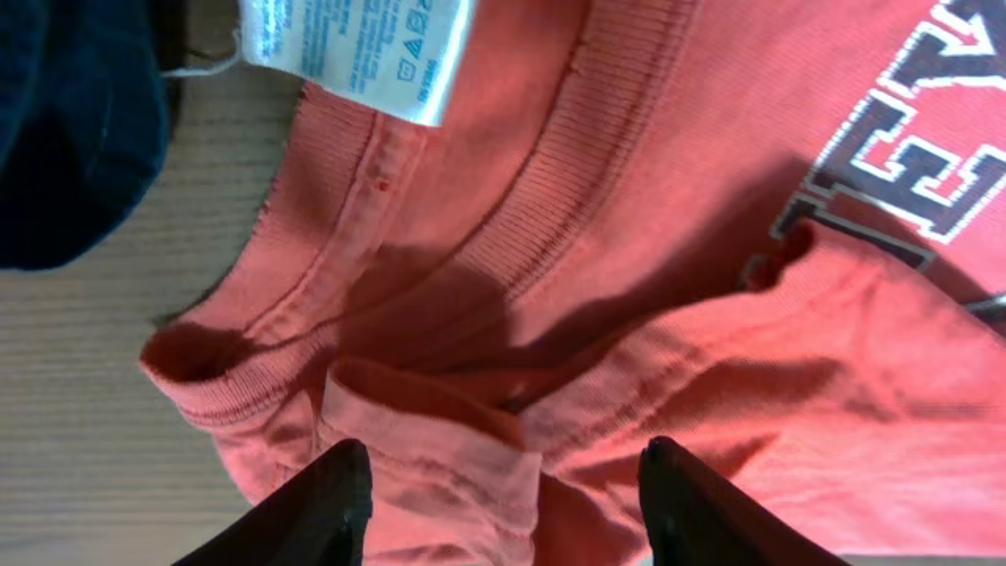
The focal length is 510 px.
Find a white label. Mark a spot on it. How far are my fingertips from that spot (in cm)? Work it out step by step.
Where the fingertips would meet: at (501, 464), depth ~ 9.5 cm
White label: at (374, 47), depth ~ 8.6 cm
Ahead = object depth - fingertip depth = 8.6 - 9.5 = -0.9 cm
Right of the fingertips ~ -2.1 cm
Down from the fingertips ~ -7.4 cm
Straight-line distance = sqrt(ahead**2 + right**2 + down**2) = sqrt((-0.9)**2 + (-2.1)**2 + (-7.4)**2) = 7.7 cm
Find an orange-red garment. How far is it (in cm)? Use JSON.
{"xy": [483, 312], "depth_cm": 12.5}
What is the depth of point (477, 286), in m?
0.121
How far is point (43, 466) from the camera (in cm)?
15.4
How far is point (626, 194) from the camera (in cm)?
10.8
